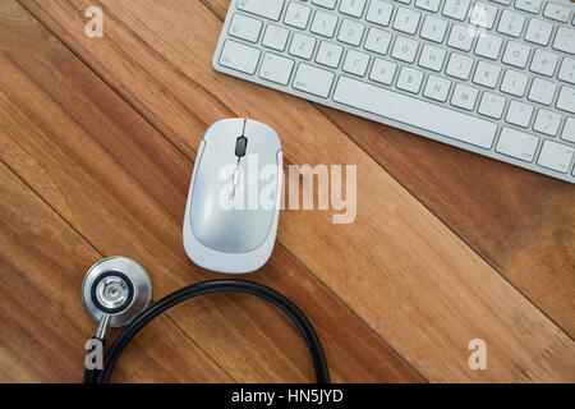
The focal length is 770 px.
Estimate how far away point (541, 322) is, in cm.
50.1
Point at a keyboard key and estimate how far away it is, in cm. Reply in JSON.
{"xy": [415, 113], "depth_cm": 50.2}
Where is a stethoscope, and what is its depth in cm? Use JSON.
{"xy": [133, 311], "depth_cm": 49.2}
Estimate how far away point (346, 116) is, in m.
0.511
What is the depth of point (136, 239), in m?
0.500
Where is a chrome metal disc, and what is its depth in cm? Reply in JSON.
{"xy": [116, 290], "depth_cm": 49.3}
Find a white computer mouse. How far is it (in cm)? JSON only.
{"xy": [234, 197], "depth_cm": 47.0}
